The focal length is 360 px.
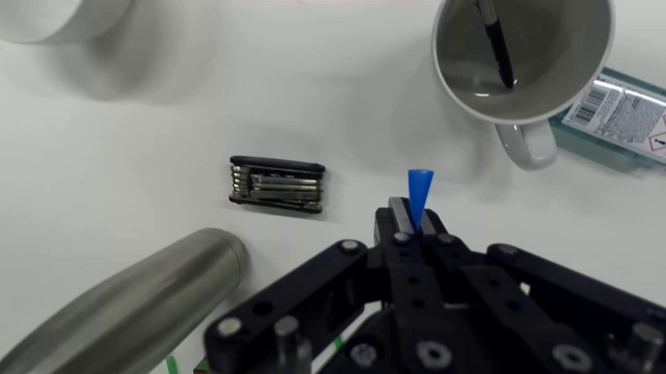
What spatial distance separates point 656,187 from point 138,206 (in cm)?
47.6

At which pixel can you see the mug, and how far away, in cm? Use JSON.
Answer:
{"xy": [573, 56], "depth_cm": 21.9}

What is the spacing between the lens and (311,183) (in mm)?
318

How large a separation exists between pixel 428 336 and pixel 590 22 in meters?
0.215

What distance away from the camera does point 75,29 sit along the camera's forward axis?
0.287 metres

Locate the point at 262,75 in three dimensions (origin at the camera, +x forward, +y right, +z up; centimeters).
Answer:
(33.0, -6.0, 10.3)

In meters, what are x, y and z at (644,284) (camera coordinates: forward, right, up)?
(0.293, 0.260, -0.081)

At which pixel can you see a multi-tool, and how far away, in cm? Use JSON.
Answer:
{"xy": [277, 185], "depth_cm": 31.4}

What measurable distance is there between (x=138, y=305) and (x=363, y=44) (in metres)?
0.266

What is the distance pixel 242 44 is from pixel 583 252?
0.349 meters

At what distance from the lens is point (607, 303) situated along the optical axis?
9.5 cm

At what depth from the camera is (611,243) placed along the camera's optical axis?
0.293 meters

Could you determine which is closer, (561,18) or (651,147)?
(561,18)

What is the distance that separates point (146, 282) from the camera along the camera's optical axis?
26.0 cm

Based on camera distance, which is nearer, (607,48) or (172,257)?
(607,48)

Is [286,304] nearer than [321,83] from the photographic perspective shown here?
Yes

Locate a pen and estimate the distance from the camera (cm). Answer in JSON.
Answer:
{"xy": [499, 50], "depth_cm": 23.6}

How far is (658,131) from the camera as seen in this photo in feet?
0.797

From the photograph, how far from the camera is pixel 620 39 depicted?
264 millimetres

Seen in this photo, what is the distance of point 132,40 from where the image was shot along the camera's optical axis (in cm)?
35.2
